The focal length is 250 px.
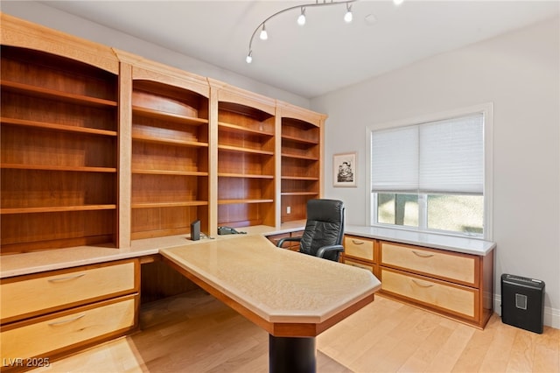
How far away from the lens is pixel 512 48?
8.29ft

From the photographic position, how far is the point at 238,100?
121 inches

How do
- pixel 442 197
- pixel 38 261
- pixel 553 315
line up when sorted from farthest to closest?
pixel 442 197 → pixel 553 315 → pixel 38 261

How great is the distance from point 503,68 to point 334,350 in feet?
10.6

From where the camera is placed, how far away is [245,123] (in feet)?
11.6

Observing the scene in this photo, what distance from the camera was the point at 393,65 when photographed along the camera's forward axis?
3.22 meters

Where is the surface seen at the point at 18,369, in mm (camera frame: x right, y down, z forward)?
(-1806, 1267, 1702)

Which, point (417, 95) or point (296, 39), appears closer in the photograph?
point (296, 39)

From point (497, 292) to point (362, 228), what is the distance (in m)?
1.56

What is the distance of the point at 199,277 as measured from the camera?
1.56 meters

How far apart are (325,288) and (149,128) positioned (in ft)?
8.25

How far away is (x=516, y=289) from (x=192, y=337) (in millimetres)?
3018

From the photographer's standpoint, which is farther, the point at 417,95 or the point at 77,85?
the point at 417,95

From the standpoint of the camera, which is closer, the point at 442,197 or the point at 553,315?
the point at 553,315

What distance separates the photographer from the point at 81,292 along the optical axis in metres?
1.90

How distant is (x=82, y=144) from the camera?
237 cm

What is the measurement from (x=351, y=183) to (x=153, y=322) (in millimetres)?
3140

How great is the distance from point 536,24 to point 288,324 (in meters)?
3.54

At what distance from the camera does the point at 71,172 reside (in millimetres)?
2307

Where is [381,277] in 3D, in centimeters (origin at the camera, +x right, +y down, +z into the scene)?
(124, 111, 298)

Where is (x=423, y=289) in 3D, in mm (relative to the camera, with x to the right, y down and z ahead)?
(1545, 1104, 2643)

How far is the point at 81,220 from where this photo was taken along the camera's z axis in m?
2.37

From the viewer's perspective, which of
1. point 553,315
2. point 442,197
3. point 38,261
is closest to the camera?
point 38,261
